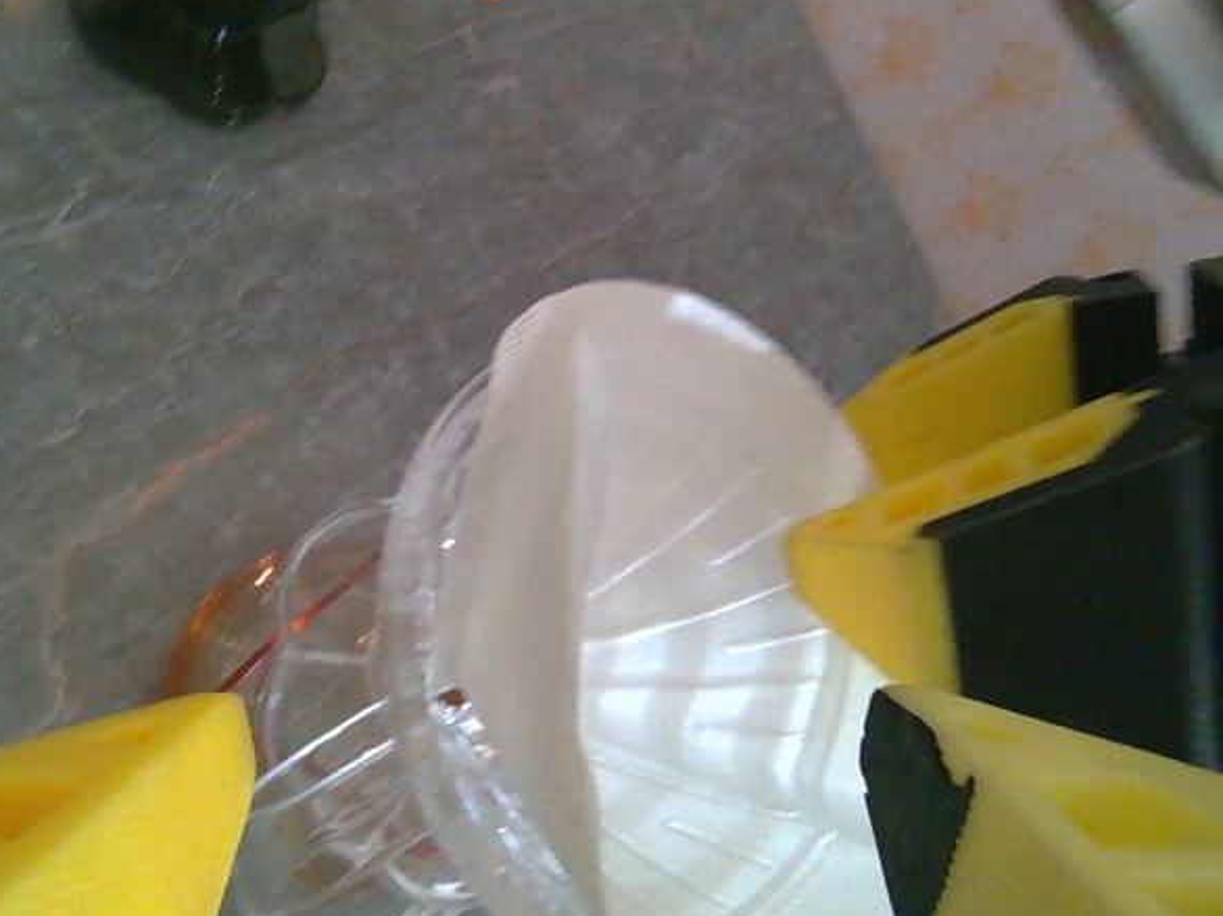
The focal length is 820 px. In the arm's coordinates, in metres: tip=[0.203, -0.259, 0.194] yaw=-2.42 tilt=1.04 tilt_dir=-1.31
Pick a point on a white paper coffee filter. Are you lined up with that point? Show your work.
White paper coffee filter: pixel (718, 712)
Going straight down, the gripper lands at: (447, 744)
Gap right in the picture ≈ 0.062 m
Gap up in the picture ≈ 0.008 m
Picture right, in the arm's axes = (cos(yaw), sin(yaw)) = (cos(-2.42), sin(-2.42)) = (-0.751, -0.661)
Picture up, in the arm's axes = (-sin(yaw), cos(yaw)) = (0.661, -0.751)
Move = gap right × picture right + gap up × picture up = 0.062 × (-0.751, -0.661) + 0.008 × (0.661, -0.751) = (-0.041, -0.047) m
New position = tip + move = (0.203, -0.259) + (-0.041, -0.047) = (0.162, -0.306) m
Distance to move = √((-0.041)² + (-0.047)²) = 0.062 m
Lined up (within 0.02 m)? 0.062 ≥ 0.02, so no
